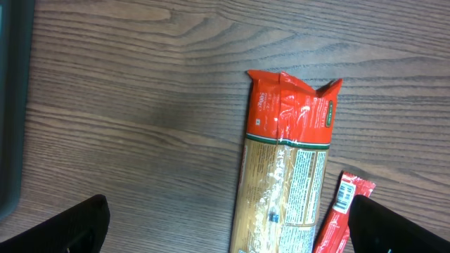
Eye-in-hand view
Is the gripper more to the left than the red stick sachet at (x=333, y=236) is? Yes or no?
yes
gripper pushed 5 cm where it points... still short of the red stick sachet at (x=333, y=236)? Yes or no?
yes
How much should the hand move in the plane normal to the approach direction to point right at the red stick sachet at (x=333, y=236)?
right 11.9 cm, then down 14.5 cm
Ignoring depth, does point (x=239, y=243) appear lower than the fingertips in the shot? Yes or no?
yes
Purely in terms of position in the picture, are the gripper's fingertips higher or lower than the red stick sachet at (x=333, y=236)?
higher
